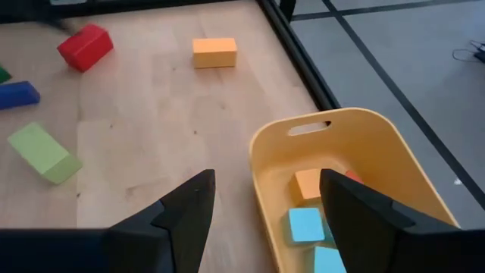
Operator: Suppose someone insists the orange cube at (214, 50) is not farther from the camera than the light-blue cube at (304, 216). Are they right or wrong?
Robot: Wrong
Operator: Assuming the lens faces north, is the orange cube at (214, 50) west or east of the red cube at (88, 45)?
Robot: East
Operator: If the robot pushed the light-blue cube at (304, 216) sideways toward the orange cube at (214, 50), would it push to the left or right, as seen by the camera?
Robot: Left
